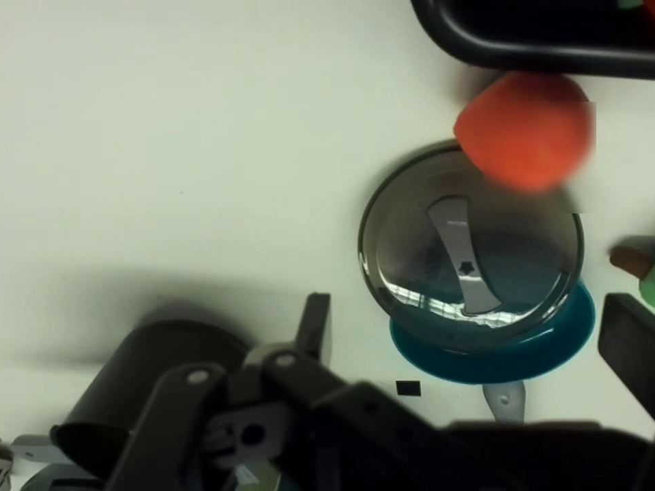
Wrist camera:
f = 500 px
Prompt: Work out how far pixel column 58, row 58 is from the camera's viewpoint.
Response: Maybe 237 mm.

Prompt: How far does pixel column 287, row 128 lie from the point of view of this shot?
Response: Its depth is about 242 mm.

Prompt: What depth would a depth sensor at the camera report for pixel column 347, row 265?
Response: About 298 mm from the camera.

Prompt: Camera distance of pixel column 193, row 167?
Response: Roughly 266 mm from the viewpoint.

Prompt: Can you tell if pixel column 535, row 101 is closer to the camera than pixel column 365, row 100? (Y/N)
Response: Y

Prompt: What's the camera's distance to pixel column 432, row 227?
Response: Depth: 239 mm.

Prompt: Pixel column 535, row 101 from pixel column 365, row 100, distance?
Response: It's about 81 mm.

